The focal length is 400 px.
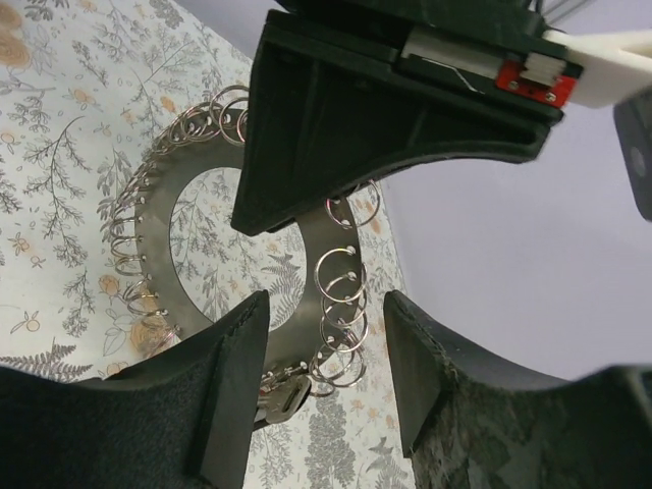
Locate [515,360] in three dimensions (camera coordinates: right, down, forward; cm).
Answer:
(31.4, 18.7, 66.7)

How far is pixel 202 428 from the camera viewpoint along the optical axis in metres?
0.073

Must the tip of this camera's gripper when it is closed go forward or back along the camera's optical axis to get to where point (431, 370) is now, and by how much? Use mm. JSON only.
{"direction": "back", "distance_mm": 66}

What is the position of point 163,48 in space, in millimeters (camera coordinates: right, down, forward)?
(-218, -263, 518)

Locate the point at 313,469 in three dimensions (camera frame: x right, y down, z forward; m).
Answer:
(-0.018, 0.242, 0.435)

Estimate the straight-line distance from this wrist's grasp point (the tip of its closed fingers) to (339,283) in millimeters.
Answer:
28

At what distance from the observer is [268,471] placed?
1.280ft

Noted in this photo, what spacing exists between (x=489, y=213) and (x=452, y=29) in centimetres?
70.9

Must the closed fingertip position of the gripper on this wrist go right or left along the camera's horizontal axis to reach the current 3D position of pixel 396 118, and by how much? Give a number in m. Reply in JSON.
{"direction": "right", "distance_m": 0.023}

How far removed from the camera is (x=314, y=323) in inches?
7.24

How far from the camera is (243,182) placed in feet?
0.546

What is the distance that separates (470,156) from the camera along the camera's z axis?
0.129m

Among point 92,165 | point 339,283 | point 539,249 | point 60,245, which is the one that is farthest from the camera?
point 539,249

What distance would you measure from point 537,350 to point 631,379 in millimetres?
710

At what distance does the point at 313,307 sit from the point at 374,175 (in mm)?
69

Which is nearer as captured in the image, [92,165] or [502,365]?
[502,365]

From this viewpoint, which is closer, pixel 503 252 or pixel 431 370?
pixel 431 370

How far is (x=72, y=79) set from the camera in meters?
0.394

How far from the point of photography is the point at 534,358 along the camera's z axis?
0.650m

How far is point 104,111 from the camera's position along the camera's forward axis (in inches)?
16.06

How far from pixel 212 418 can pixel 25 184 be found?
0.342 metres

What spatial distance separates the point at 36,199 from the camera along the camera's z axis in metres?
0.323

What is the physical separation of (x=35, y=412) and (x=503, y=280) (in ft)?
2.489

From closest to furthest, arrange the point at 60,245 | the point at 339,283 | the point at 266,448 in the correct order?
the point at 339,283 < the point at 60,245 < the point at 266,448

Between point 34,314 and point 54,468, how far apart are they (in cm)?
31.6

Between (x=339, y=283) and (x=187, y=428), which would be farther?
(x=339, y=283)

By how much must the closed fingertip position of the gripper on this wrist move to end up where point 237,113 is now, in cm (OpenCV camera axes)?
(-4.2, -8.2, 3.5)
